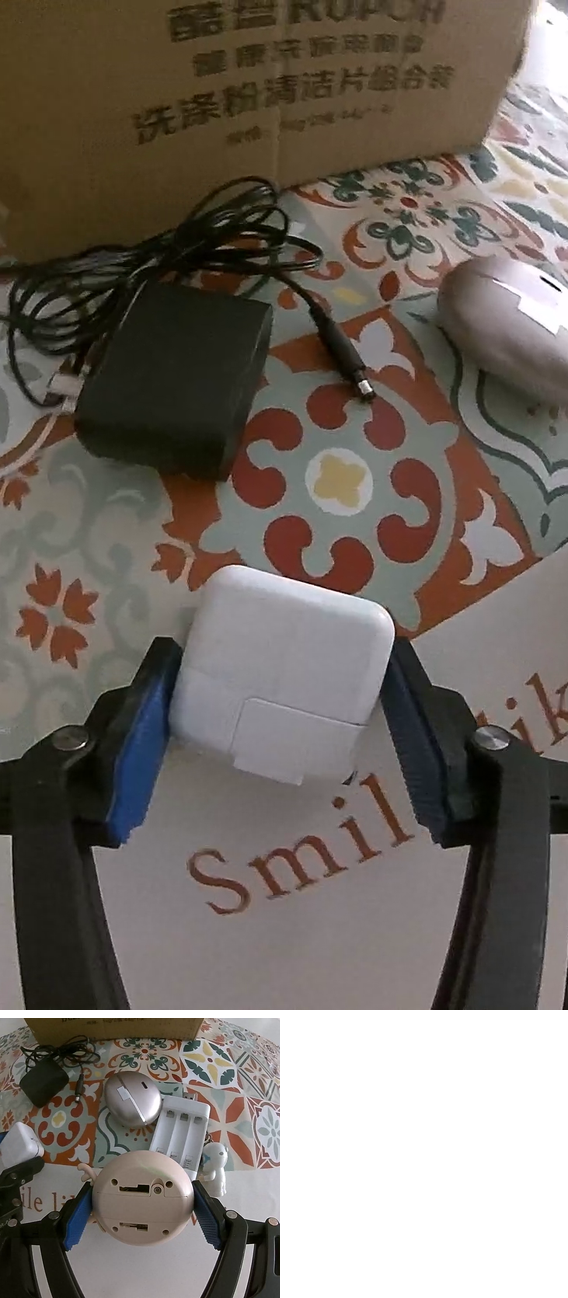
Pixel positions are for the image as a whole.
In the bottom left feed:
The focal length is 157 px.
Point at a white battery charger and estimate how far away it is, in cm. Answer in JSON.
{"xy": [180, 1130], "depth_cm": 14.4}
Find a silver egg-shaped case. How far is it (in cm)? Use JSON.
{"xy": [133, 1099], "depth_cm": 13.1}
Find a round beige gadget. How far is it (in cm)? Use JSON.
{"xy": [142, 1201], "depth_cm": 9.0}
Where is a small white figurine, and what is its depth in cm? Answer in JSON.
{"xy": [214, 1167], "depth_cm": 12.7}
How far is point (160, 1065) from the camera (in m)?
0.18
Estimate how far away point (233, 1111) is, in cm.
16.5
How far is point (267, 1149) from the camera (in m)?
0.16
